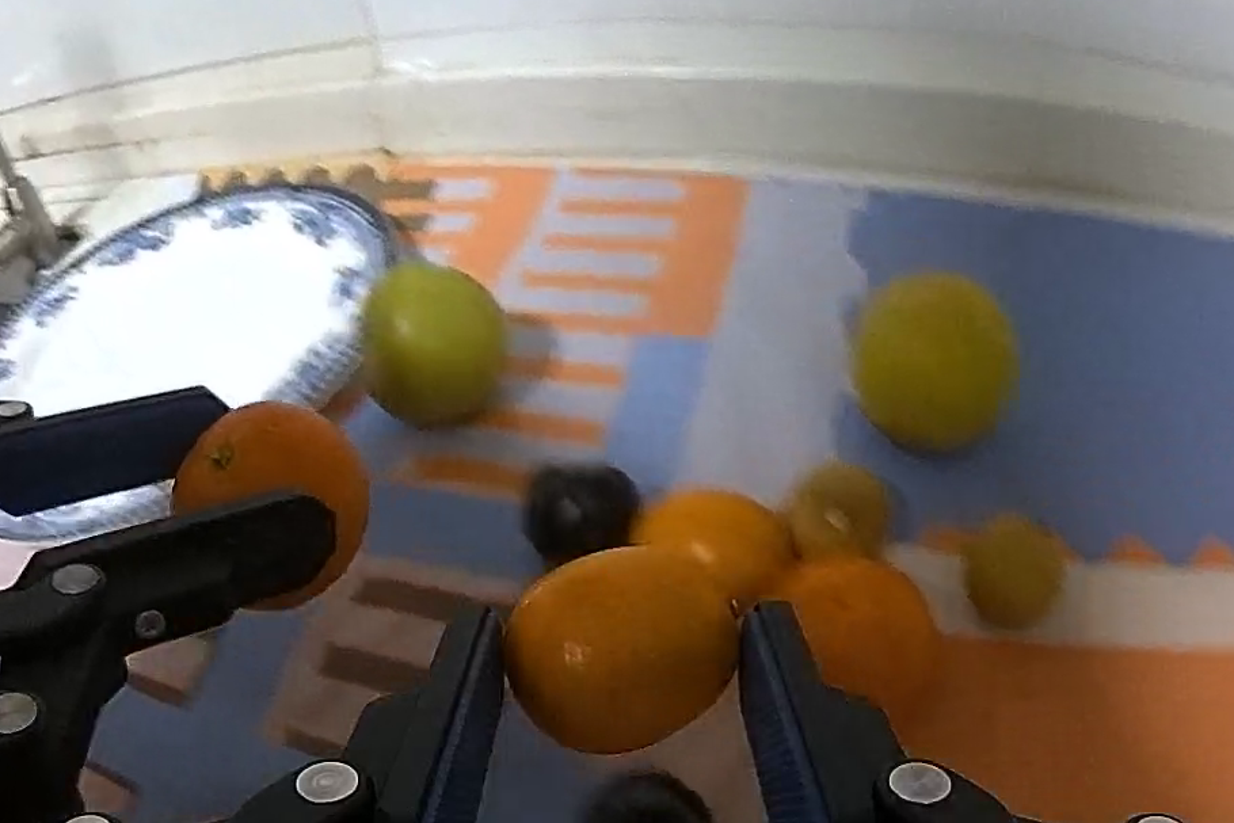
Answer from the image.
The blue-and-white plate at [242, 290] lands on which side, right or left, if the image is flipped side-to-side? right
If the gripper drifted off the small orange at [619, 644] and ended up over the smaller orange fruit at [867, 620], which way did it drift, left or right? right
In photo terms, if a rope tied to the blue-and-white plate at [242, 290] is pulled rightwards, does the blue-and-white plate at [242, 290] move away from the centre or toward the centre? toward the centre
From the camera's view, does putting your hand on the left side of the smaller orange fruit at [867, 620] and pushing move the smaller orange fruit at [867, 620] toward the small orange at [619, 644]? no
